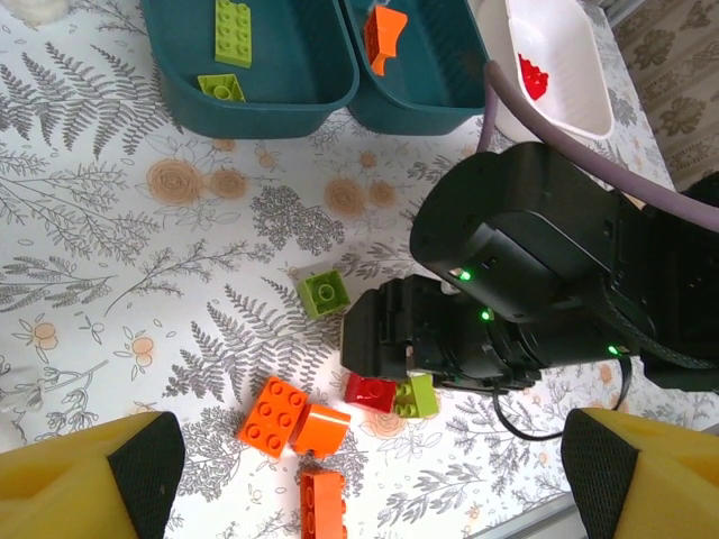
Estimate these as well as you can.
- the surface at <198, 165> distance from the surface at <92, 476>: 32.7 cm
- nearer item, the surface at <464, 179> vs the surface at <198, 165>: the surface at <464, 179>
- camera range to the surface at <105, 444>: 7.5 cm
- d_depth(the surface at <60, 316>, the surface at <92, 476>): 21.7 cm
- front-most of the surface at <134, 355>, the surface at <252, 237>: the surface at <134, 355>
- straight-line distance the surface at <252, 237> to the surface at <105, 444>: 29.3 cm
